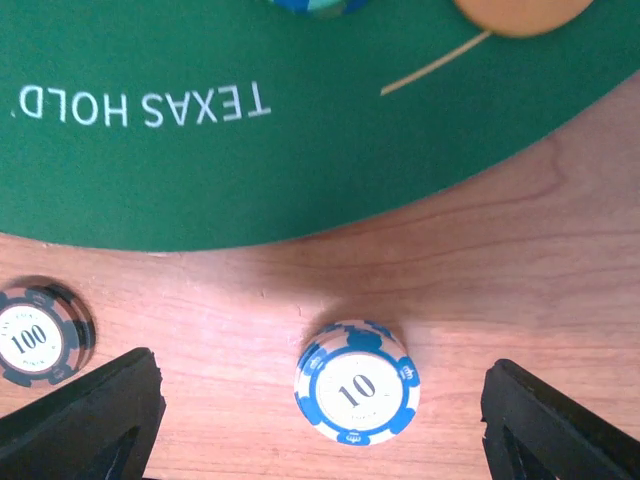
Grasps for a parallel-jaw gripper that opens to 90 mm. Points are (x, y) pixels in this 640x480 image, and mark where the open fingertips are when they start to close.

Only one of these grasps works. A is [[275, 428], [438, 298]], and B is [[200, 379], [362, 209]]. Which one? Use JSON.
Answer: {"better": "A", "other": "misses"}

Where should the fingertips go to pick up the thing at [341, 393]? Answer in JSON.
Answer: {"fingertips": [[266, 373], [446, 368]]}

